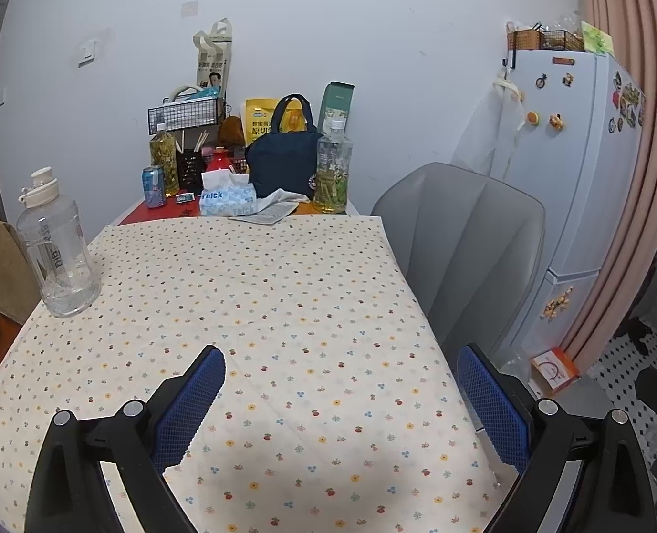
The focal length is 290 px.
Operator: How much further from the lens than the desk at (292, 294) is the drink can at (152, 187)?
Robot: It's 24.4 cm deeper.
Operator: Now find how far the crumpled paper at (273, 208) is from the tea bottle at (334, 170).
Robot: roughly 18.1 cm
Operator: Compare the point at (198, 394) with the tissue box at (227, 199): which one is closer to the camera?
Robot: Should be the point at (198, 394).
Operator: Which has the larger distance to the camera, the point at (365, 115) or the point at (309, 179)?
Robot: Probably the point at (365, 115).
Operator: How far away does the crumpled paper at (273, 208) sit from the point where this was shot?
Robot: The crumpled paper at (273, 208) sits about 72.6 cm away.
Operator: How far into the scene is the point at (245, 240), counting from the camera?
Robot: Somewhere near 57.3 cm.
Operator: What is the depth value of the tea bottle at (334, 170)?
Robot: It's 67.8 cm away.
